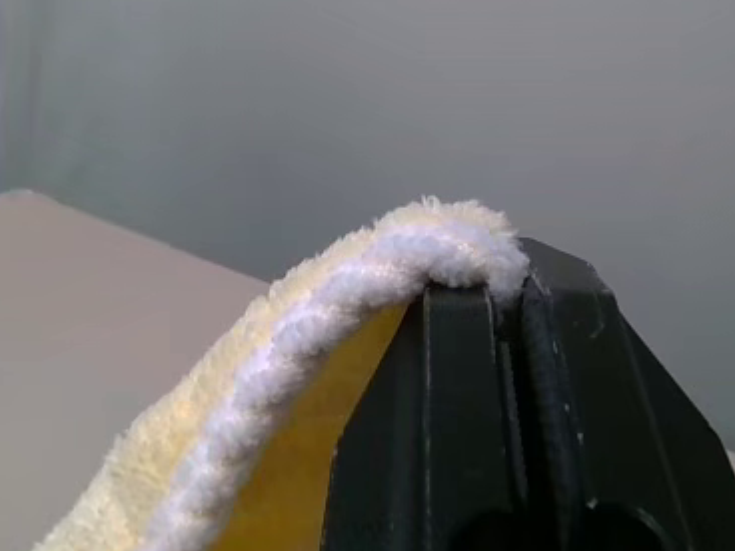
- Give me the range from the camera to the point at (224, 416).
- 8.4 cm
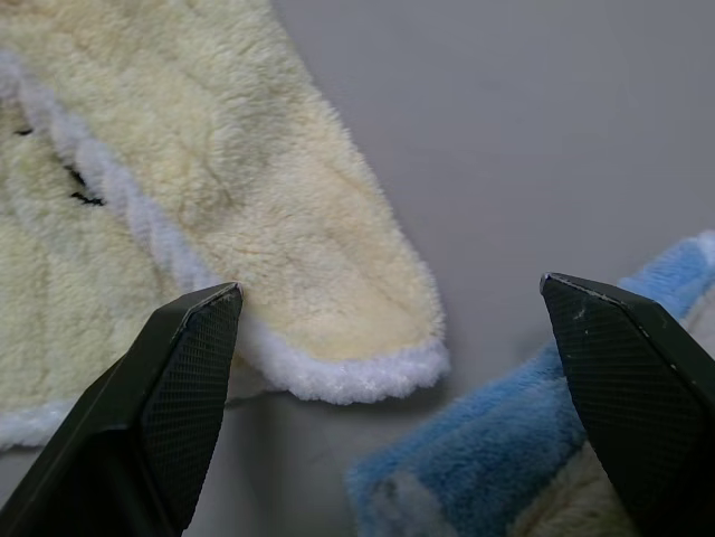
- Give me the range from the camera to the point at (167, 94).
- 11.4 cm
